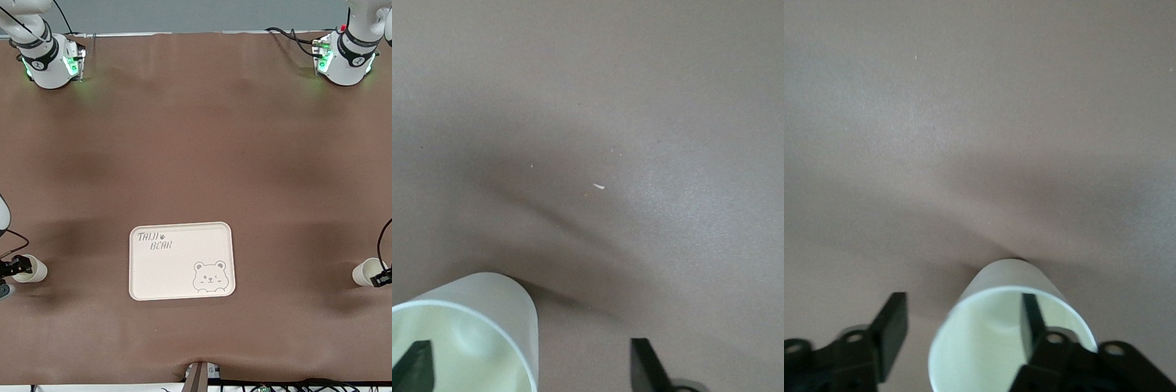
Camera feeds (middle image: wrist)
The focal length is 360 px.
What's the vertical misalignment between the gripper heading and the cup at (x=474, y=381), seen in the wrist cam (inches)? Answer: down 1.4 inches
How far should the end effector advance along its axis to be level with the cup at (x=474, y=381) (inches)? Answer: about 1.2 inches
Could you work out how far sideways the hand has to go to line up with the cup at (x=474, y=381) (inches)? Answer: left 1.3 inches
